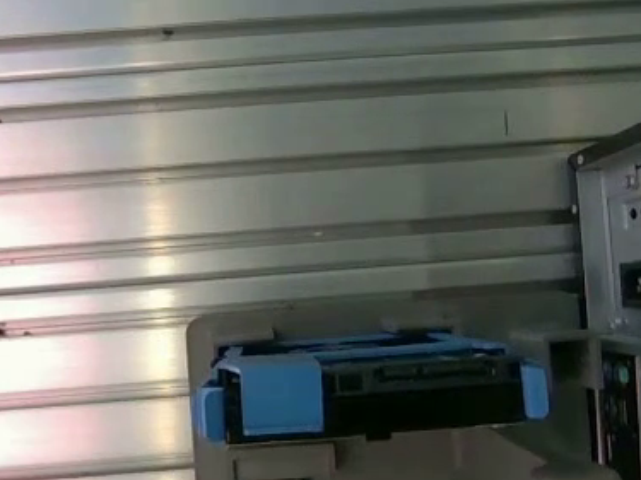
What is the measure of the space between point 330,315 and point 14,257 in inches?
7.10

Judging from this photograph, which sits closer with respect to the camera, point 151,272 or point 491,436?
point 491,436

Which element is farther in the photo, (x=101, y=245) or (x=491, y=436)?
(x=101, y=245)

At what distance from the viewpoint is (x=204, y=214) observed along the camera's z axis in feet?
1.246

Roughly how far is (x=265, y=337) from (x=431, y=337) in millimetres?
89

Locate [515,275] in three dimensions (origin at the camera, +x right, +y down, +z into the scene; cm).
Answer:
(11.0, 2.1, 39.1)

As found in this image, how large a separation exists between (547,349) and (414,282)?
8.0cm

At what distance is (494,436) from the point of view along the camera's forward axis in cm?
31.6

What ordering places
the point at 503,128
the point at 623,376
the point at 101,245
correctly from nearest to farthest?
the point at 623,376, the point at 101,245, the point at 503,128

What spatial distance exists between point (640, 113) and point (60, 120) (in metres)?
0.333

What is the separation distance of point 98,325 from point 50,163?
9.5 cm

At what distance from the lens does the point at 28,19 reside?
0.381 m

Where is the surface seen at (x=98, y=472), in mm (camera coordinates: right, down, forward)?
(-123, 129, 363)

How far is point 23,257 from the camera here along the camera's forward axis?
0.371 m

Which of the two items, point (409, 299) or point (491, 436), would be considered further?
point (409, 299)

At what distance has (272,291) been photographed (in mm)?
379

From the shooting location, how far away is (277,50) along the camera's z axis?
392 millimetres

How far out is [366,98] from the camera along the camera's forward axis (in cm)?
39.3

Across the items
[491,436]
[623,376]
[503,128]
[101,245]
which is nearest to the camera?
[491,436]

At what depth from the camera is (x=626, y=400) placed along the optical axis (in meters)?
0.345

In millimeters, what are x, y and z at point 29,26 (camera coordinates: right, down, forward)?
(-166, -122, 381)

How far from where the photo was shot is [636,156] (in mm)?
345

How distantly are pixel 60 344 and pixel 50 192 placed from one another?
85 mm
